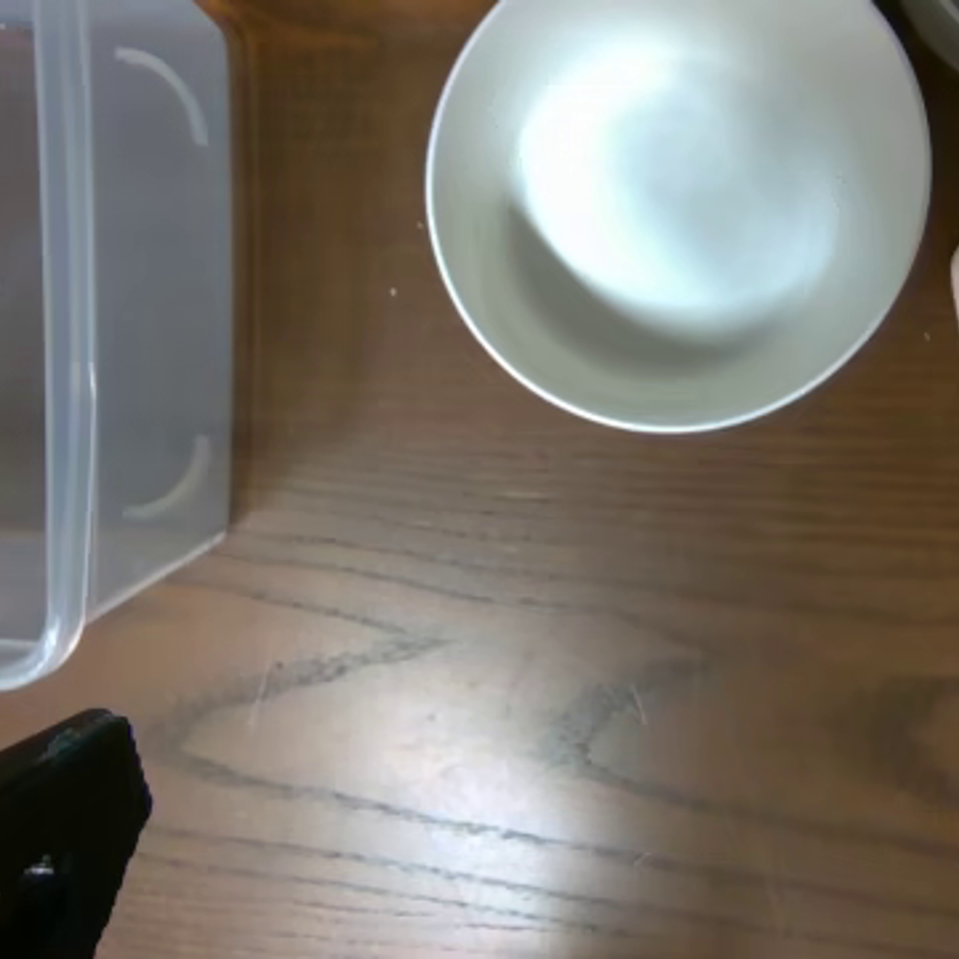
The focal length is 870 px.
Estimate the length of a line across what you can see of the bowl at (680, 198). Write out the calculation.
Real size ≈ 11.8 cm
Opposite edges: (427, 217), (925, 217)
Apparent size = 925 − 427 = 498 px
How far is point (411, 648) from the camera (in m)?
0.277
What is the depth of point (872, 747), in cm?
26.4
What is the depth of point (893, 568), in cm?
25.6
